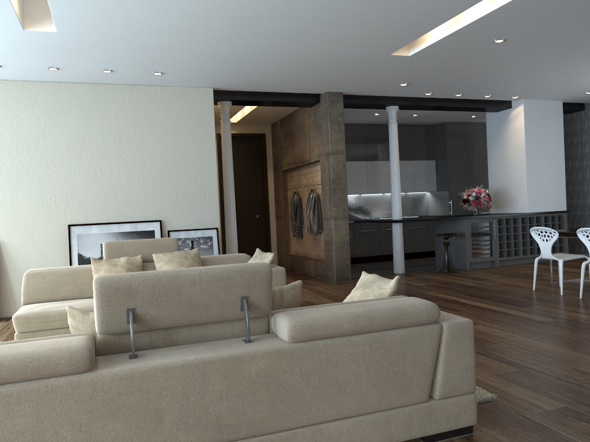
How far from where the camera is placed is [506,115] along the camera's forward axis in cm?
964

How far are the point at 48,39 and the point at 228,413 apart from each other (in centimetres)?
448

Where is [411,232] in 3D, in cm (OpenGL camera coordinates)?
(251, -26, -1107)

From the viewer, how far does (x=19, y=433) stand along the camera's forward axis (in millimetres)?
1887

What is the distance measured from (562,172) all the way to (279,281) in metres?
6.84

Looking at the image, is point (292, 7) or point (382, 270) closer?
point (292, 7)

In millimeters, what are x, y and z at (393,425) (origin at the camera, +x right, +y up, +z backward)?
(466, -971, -2423)

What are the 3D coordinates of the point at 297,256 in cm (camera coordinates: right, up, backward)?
(4, -68, -962)

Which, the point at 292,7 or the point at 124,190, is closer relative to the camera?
the point at 292,7

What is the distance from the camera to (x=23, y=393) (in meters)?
1.89

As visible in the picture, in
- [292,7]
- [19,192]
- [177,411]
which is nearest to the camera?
[177,411]

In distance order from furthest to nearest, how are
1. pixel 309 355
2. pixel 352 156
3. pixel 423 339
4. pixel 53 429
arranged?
1. pixel 352 156
2. pixel 423 339
3. pixel 309 355
4. pixel 53 429

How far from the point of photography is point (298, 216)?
31.4 feet

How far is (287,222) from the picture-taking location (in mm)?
10233

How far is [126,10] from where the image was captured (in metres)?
4.46

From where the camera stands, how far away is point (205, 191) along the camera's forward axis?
7283 mm

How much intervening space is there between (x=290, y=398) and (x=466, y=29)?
4.57 metres

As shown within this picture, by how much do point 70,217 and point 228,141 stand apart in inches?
99.2

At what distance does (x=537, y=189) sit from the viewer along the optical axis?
936cm

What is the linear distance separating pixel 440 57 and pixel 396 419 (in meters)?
5.09

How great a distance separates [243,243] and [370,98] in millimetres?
3996

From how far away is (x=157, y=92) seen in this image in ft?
23.1

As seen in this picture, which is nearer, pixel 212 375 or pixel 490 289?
pixel 212 375
